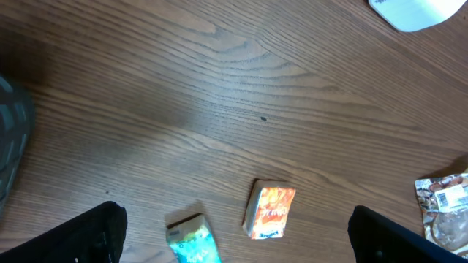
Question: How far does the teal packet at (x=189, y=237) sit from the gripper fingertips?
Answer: Approximately 8.4 in

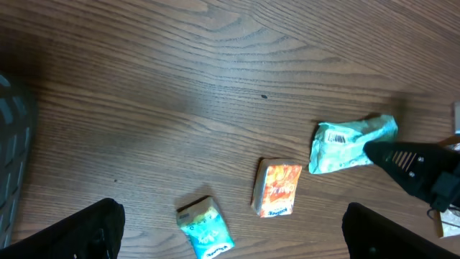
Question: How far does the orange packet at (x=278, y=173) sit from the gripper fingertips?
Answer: Approximately 8.3 in

